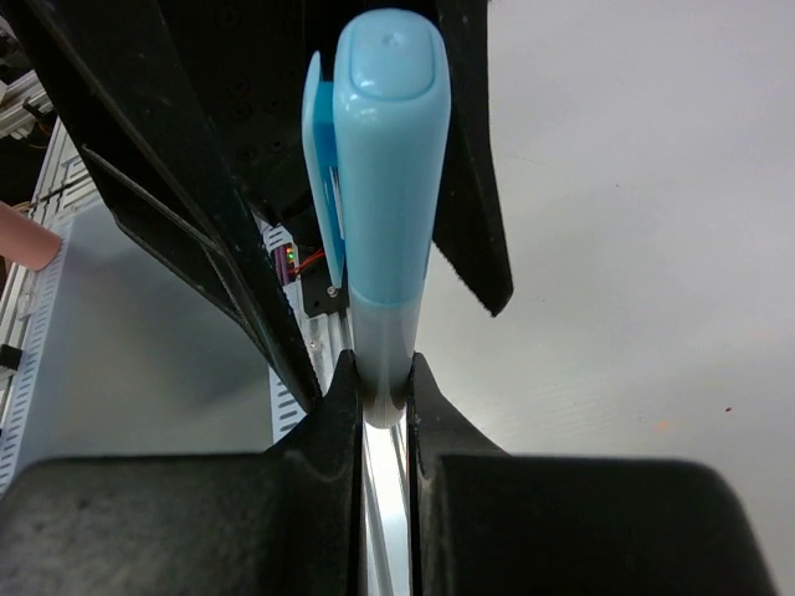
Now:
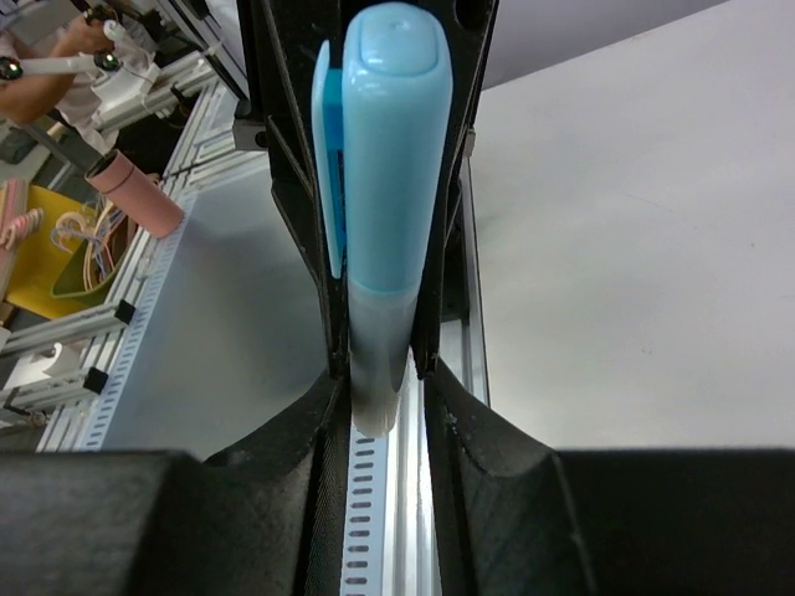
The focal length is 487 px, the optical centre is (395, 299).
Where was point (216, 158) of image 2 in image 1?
[89, 175]
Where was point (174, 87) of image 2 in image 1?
[27, 103]
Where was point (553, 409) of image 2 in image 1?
[463, 371]
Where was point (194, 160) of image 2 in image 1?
[64, 181]
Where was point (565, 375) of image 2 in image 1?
[470, 337]
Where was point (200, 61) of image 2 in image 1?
hidden
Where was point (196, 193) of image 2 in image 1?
[72, 216]
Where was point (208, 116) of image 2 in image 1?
hidden
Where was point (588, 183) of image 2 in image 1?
hidden
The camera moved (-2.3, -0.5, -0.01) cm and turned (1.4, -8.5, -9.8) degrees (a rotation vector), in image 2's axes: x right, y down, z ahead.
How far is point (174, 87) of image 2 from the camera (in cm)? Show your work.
Same point in image 1: (27, 103)
Lens distortion: small
Corrected for the turn = (27, 103) rotated by (-1.4, 8.5, 9.8) degrees = (165, 85)
Parallax in x = 165 - 174 = -9 px, too small to triangulate
Depth by eye ~ 114.1 cm
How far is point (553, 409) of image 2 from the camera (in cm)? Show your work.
Same point in image 1: (463, 371)
Lens distortion: small
Corrected for the turn = (463, 371) rotated by (-1.4, 8.5, 9.8) degrees = (524, 403)
Parallax in x = 524 - 553 = -29 px
Pixels from centre = 524 - 395 = 129 px
Depth = (focal length * move right - pixels from centre * move ahead) / parallax = (487 * (-2.3) - 129 * (-0.01)) / (-29) = (-1120.1 - (-1.29)) / (-29) = -1118.81 / (-29) = 38.6 cm
